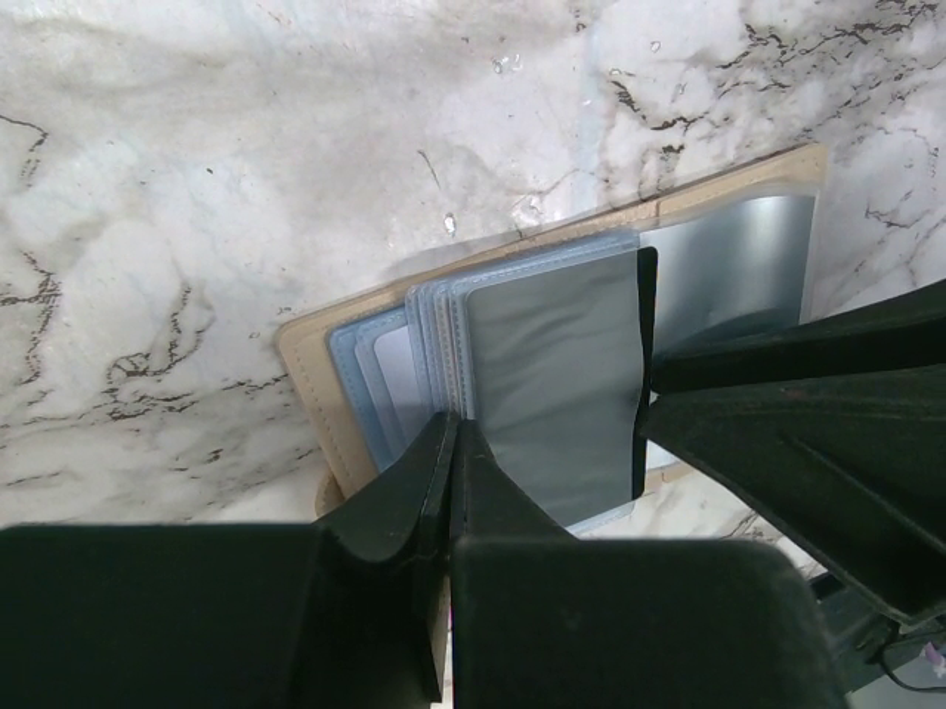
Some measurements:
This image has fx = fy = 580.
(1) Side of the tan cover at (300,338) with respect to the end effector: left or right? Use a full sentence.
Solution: To line up with the tan cover at (300,338), the gripper must shift left.
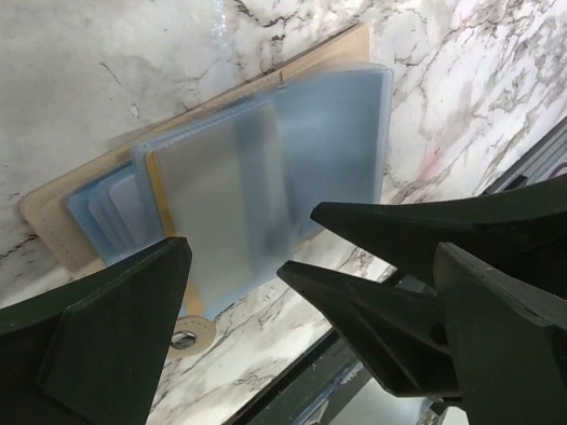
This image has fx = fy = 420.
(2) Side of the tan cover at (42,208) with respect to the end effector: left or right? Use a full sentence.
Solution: To line up with the tan cover at (42,208), the gripper must shift left.
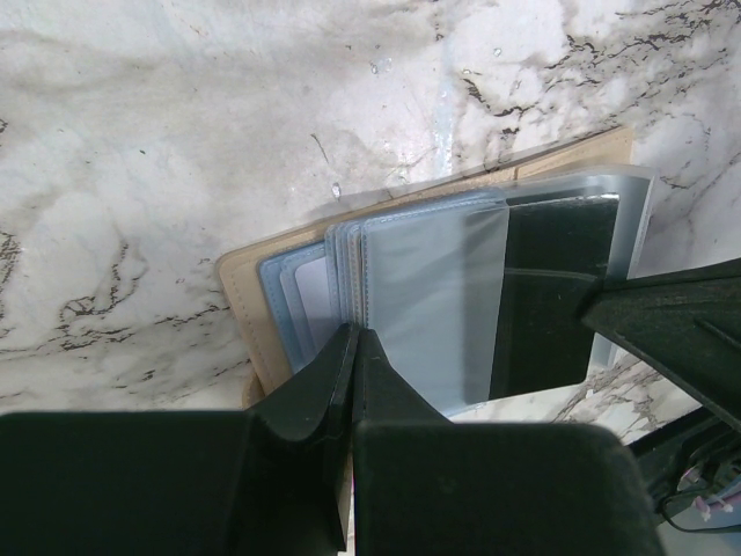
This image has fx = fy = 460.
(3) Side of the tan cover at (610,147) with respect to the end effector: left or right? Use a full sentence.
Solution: To line up with the tan cover at (610,147), the gripper must shift right.
